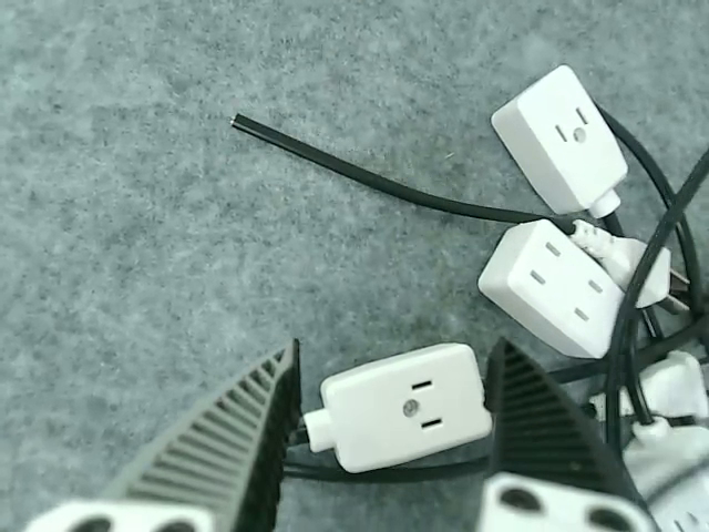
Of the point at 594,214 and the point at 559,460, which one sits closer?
the point at 559,460

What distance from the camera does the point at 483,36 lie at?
15.1cm

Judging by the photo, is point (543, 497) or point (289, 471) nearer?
point (543, 497)

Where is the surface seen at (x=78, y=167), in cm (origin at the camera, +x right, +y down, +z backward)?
(-6.8, -2.4, -13.0)

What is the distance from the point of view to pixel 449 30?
0.149 meters

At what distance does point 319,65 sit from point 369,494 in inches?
4.94

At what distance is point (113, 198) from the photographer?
13.2cm

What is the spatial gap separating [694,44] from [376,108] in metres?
0.109

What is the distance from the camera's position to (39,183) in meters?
0.128

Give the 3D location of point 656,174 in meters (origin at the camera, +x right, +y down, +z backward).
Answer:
(0.100, -0.028, -0.162)

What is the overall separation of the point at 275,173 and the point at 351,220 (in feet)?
0.083

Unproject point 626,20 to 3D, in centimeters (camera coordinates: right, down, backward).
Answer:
(8.9, -7.6, -15.9)

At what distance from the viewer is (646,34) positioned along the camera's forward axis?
6.32 inches

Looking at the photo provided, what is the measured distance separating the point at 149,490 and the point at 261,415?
2.3cm

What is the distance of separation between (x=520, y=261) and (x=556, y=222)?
2.1 centimetres

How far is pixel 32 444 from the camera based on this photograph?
130 mm

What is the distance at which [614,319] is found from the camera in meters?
0.151

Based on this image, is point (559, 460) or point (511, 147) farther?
point (511, 147)

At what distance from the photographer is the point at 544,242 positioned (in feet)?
0.465

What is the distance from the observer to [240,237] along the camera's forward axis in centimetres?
14.0

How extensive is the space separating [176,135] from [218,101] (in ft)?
0.049
